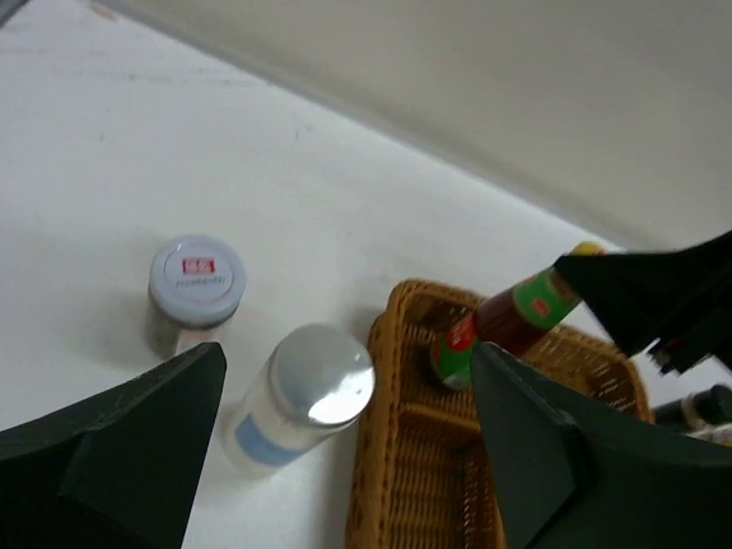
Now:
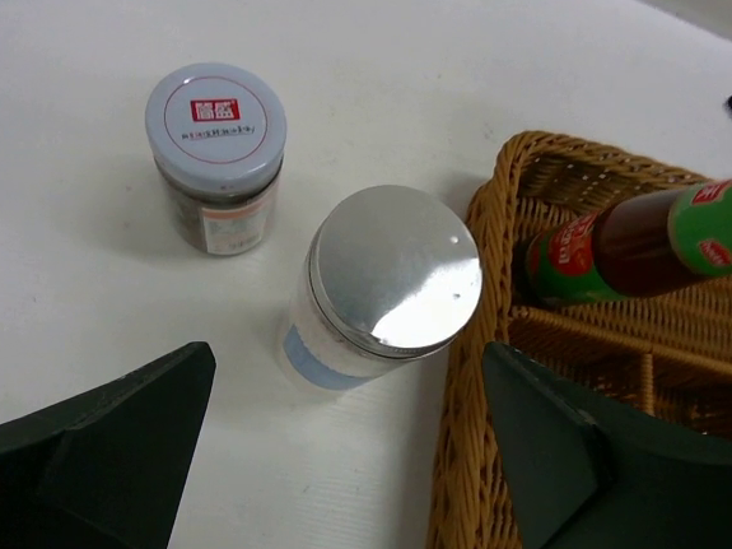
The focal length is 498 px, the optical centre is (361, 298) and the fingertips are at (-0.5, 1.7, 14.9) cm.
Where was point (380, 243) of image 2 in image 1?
[313, 359]
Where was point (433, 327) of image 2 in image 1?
[345, 411]
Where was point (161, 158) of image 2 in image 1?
[157, 296]
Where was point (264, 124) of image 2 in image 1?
[231, 277]
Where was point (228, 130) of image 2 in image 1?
[206, 280]
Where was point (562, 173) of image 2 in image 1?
[435, 308]
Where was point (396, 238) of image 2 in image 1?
[323, 356]
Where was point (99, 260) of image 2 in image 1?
[84, 368]
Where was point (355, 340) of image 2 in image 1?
[298, 419]
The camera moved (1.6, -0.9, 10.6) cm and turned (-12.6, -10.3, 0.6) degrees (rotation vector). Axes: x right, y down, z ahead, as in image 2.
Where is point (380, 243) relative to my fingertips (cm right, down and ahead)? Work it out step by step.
Match in image 1: (313, 359)
Lens distortion: small
With the camera's turn undone = (313, 359) rotated by (12.6, 10.3, -0.6) degrees = (403, 249)
Parallax in x = 403 - 380 = 23 px
Pixels from centre = 403 - 361 = 42 px
Depth = (focal length × move right - pixels from centre × move ahead) / parallax = (498 × 1.6 - 42 × 10.6) / 23 = (796.8 - 445.2) / 23 = 351.6 / 23 = 15.3 cm
Right of the camera = (x - centre x) × depth / focal length = (380 - 361) × 15.3 / 498 = 0.6 cm
Down from the camera = (y - centre y) × depth / focal length = (243 - 298) × 15.3 / 498 = -1.7 cm
Offset = (right, down, depth) - fingertips = (0.6, -1.7, 15.3) - (-0.5, 1.7, 14.9) = (1.1, -3.4, 0.4) cm
Would closing now pinch that exact spot? no
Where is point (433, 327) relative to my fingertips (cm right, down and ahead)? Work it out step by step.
Match in image 1: (345, 411)
Lens distortion: small, but the point shifts too little to triangulate reliably
Depth by eye ≈ 15.9 cm
Right of the camera = (x - centre x) × depth / focal length = (433 - 361) × 15.9 / 498 = 2.3 cm
Down from the camera = (y - centre y) × depth / focal length = (327 - 298) × 15.9 / 498 = 0.9 cm
Offset = (right, down, depth) - fingertips = (2.3, 0.9, 15.9) - (-0.5, 1.7, 14.9) = (2.8, -0.8, 1.0) cm
Would closing now pinch that exact spot? maybe
